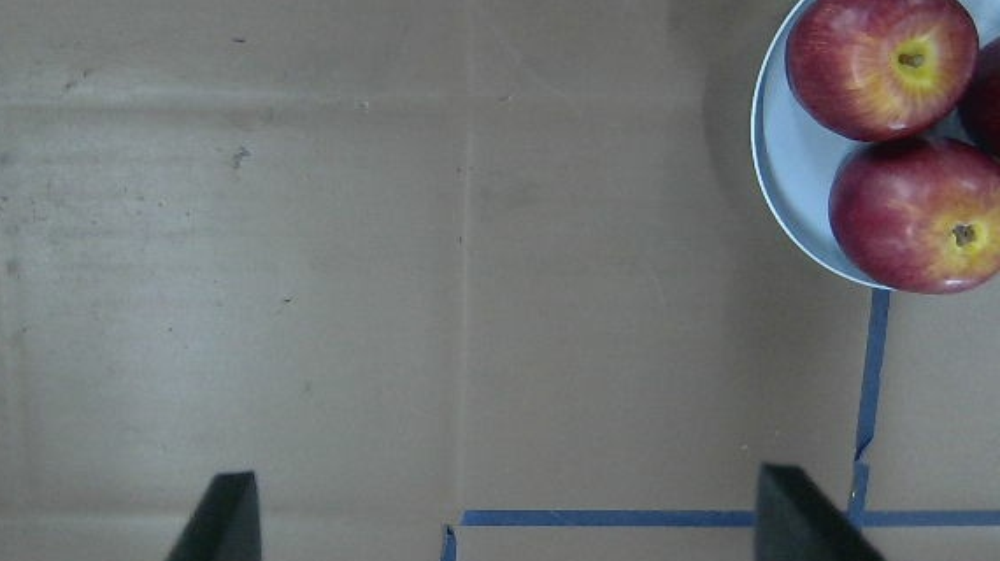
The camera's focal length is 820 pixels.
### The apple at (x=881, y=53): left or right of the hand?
right

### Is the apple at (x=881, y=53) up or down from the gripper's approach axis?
up

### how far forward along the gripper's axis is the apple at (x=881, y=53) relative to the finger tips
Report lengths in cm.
approx. 21.1cm

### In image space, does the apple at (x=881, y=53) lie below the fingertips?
no

